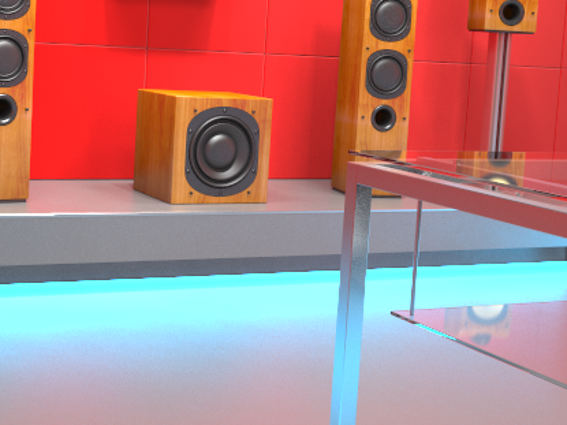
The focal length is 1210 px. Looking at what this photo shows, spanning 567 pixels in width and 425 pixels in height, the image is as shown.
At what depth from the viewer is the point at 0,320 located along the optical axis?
132 inches

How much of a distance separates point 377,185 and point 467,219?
9.67 feet

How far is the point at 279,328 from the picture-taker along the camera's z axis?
346cm

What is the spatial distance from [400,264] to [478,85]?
45.3 inches

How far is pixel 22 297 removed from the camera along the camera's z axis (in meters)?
3.64

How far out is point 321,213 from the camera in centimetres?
408

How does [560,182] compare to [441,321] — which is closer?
[560,182]

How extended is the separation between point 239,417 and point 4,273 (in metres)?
1.42

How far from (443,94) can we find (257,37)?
0.93m

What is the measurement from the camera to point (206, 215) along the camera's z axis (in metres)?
3.88

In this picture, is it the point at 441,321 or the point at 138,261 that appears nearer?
the point at 441,321

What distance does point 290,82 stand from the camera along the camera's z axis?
15.9ft

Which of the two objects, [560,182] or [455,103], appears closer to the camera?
[560,182]

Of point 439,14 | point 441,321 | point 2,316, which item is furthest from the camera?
point 439,14

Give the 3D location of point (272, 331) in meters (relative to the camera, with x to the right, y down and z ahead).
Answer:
(-0.03, 0.33, 3.42)

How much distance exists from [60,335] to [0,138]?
2.72 ft

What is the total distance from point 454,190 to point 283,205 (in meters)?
2.81

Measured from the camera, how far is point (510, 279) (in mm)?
4419

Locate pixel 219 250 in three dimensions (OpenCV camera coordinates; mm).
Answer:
(-208, 123, 3923)

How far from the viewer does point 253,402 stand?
276 cm

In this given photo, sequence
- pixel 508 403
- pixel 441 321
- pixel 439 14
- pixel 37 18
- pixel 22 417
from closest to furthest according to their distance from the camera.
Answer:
1. pixel 441 321
2. pixel 22 417
3. pixel 508 403
4. pixel 37 18
5. pixel 439 14

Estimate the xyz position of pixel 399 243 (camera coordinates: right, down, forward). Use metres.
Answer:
(0.40, 0.11, 4.25)

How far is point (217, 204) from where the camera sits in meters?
4.08
